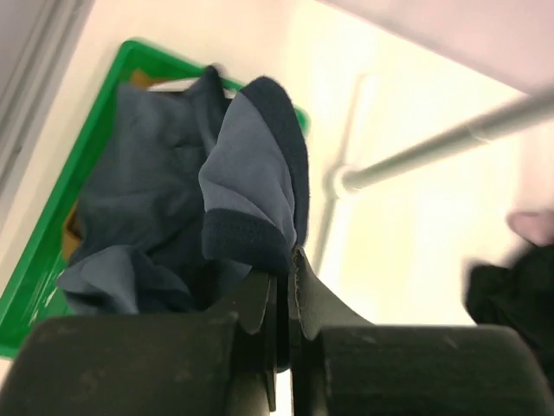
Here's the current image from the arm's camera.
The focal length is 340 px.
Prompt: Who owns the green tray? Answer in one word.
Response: Unknown

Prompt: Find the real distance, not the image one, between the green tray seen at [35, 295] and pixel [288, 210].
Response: around 383 mm

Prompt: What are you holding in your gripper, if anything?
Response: A piece of dark fabric

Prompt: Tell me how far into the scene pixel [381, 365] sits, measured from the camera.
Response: around 31 mm

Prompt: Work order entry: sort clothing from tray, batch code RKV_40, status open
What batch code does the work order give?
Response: RKV_40

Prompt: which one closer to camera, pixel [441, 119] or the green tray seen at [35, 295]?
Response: the green tray seen at [35, 295]

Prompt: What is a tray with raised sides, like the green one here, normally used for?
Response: It is normally used for holding or carrying items.

